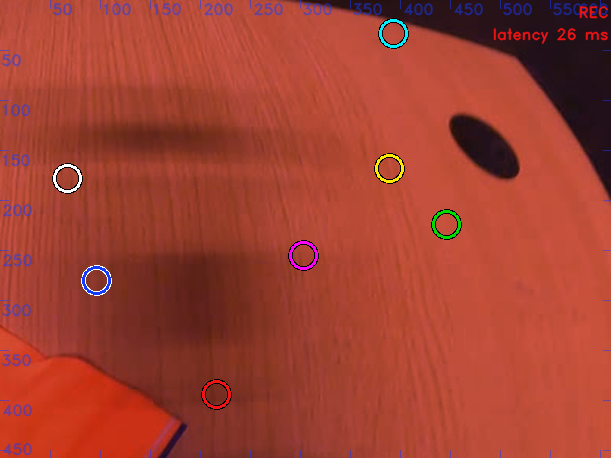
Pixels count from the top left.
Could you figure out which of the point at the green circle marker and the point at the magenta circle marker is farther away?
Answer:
point at the green circle marker
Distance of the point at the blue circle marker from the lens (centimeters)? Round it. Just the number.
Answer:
16
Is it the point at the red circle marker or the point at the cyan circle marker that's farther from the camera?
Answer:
point at the cyan circle marker
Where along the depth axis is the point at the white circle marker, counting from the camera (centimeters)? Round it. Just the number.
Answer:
18
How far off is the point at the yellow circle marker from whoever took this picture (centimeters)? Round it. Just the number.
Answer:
25
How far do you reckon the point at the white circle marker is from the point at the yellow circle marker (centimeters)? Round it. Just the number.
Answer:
15
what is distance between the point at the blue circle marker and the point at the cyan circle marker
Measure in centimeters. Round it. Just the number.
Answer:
30
